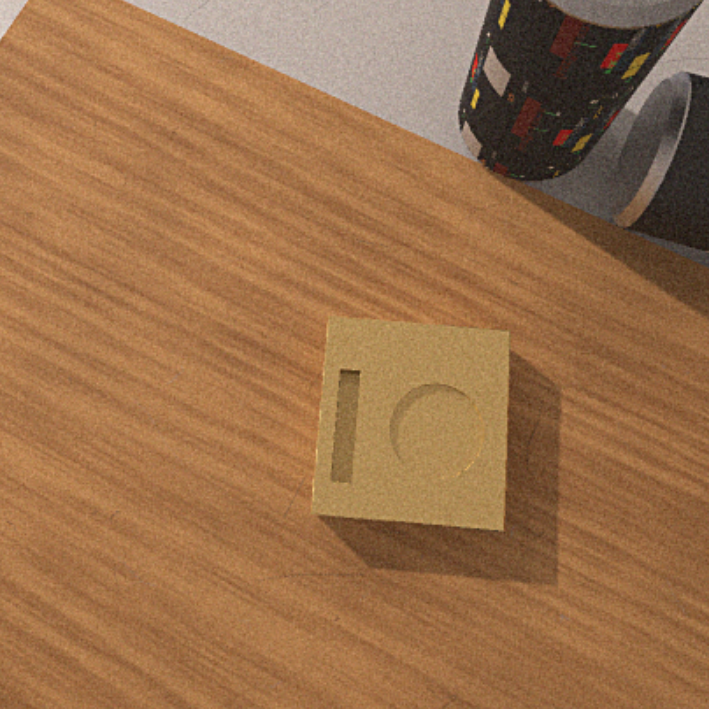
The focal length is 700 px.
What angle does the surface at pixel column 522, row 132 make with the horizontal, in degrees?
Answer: approximately 90 degrees
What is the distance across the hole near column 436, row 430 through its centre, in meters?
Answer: approximately 0.038 m
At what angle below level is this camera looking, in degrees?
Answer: approximately 80 degrees
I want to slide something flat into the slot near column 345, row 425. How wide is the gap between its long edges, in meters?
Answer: approximately 0.008 m
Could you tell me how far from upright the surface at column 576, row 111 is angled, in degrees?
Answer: approximately 0 degrees
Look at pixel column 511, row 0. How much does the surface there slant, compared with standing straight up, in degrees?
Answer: approximately 0 degrees
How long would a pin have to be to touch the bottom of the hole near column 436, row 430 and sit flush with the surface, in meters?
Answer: approximately 0.003 m
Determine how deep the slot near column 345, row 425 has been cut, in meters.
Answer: approximately 0.011 m
